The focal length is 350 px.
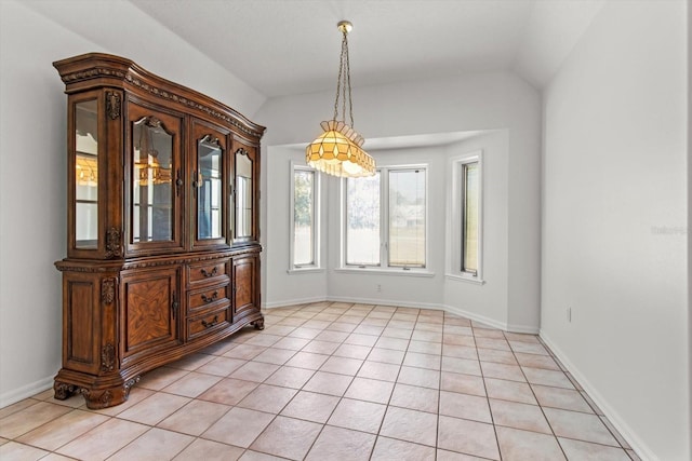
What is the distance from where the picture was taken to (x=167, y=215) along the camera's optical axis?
276cm

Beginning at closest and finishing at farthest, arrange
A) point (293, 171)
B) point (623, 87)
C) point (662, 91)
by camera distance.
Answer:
point (662, 91), point (623, 87), point (293, 171)

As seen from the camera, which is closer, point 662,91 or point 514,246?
point 662,91

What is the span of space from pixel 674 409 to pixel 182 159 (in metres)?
3.43

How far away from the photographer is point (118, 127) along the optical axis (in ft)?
7.56

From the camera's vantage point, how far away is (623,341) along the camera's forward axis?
204 cm

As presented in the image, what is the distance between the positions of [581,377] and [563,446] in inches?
37.1

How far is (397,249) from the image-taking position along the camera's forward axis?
5223mm

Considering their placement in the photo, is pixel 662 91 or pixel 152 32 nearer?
pixel 662 91

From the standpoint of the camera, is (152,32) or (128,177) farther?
(152,32)

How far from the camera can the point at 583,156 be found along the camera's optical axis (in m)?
2.66

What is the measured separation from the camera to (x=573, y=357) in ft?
9.26

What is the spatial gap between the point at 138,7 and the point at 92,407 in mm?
2993

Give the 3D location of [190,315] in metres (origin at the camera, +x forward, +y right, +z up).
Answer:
(2.95, -1.32, -0.73)

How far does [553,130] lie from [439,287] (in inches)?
96.5

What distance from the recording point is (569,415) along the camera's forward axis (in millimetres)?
2223

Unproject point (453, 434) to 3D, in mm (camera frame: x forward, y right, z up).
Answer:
(2012, 626, -1188)

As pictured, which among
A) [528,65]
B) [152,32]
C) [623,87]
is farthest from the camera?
[528,65]

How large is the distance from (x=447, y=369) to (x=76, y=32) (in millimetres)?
3972

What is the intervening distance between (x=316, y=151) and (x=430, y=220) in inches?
113

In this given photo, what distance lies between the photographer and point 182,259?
284 cm

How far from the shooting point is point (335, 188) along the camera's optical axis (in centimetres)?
535

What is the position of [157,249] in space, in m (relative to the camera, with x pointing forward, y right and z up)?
(2.65, -1.44, -0.15)
